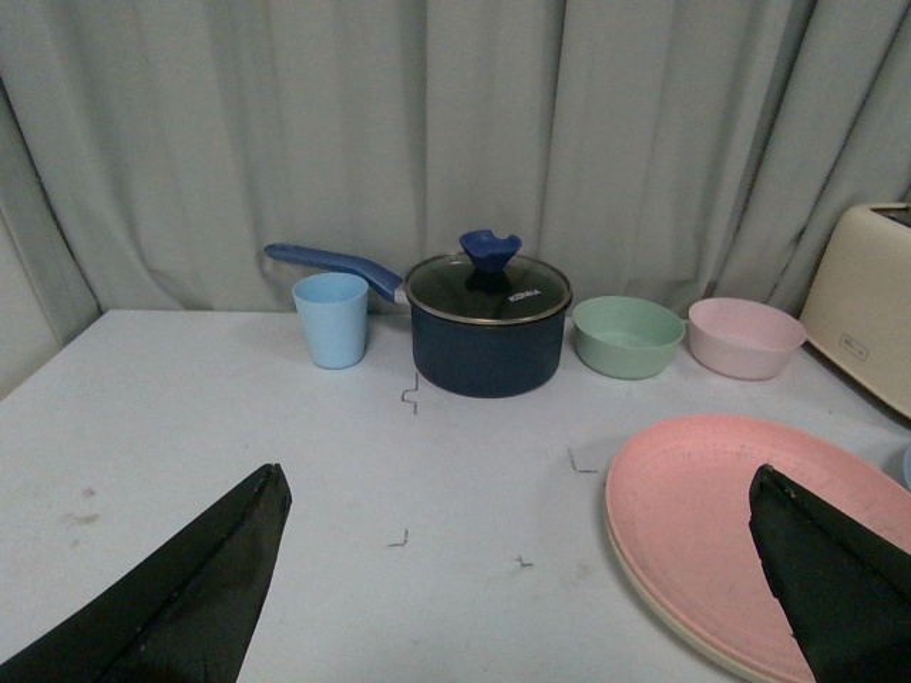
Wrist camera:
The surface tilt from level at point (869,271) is 88°.
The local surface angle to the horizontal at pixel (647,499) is 16°.
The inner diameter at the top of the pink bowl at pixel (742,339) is 0.115 m.
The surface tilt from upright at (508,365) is 6°.
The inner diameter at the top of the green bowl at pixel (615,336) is 0.113 m.
